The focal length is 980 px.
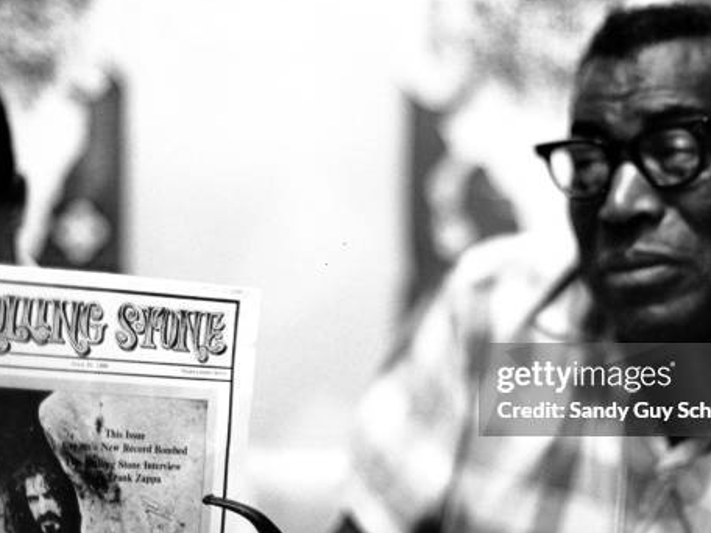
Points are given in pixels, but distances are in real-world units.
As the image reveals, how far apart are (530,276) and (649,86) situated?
0.21 metres

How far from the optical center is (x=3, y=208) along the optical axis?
1.00 metres

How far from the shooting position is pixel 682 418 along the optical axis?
0.94 m

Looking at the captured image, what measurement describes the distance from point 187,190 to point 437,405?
32 cm

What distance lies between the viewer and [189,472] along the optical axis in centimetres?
95

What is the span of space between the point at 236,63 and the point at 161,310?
0.25 meters

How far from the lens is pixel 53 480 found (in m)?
0.94

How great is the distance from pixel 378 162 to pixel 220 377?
259 millimetres

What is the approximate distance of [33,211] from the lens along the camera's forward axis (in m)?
1.00

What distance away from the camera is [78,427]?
3.11 ft

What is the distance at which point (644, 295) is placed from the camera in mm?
928

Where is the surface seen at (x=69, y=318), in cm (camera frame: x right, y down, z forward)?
(-27, 5, 95)

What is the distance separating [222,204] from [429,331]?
9.4 inches

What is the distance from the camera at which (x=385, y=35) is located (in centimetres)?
97

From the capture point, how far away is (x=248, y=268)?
0.97 m

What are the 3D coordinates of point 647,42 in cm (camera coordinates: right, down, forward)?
(28, -21, 93)

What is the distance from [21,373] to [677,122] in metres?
0.66

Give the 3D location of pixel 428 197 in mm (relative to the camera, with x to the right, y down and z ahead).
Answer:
(71, -68, 958)
